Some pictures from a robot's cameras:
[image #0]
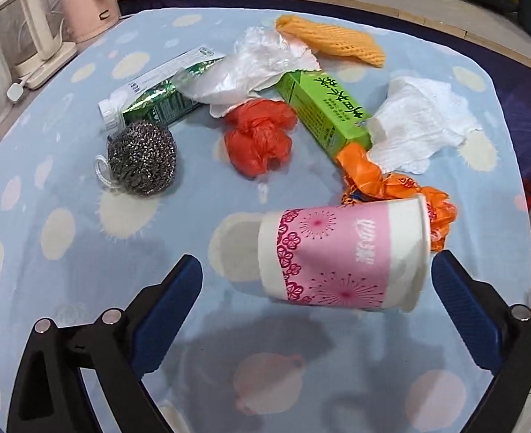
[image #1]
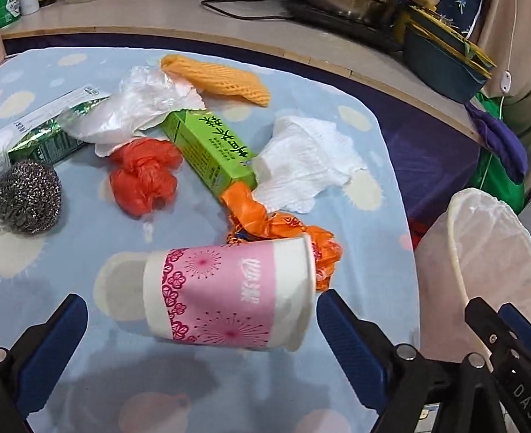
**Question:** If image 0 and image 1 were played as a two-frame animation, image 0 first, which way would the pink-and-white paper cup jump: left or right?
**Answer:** left

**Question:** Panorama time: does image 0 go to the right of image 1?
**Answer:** no

